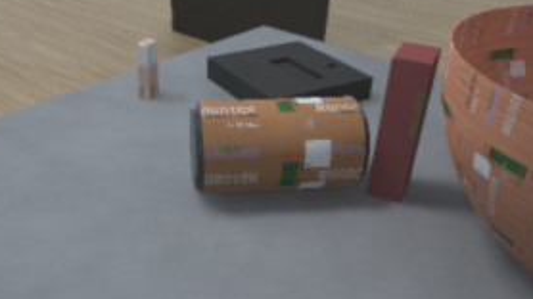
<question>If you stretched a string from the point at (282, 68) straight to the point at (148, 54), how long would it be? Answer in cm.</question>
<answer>14.4</answer>
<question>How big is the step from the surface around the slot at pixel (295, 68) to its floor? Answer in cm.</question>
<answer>0.5</answer>
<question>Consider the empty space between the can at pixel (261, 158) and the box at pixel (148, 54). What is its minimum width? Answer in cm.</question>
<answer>12.7</answer>
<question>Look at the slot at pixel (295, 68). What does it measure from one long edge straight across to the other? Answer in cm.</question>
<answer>2.5</answer>
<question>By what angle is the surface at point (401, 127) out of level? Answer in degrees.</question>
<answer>90</answer>
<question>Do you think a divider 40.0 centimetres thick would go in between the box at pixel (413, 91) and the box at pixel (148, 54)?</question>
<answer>no</answer>
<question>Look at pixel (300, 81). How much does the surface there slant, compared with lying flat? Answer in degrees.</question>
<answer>5</answer>
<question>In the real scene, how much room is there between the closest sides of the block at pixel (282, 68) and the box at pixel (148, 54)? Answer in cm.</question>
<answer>6.4</answer>
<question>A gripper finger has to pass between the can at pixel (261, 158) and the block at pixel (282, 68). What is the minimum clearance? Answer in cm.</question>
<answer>6.7</answer>
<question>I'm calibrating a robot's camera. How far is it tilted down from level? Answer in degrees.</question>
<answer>29</answer>
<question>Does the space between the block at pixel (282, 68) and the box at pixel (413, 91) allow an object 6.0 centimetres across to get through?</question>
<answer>yes</answer>
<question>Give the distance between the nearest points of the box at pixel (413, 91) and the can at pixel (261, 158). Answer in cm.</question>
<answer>0.5</answer>
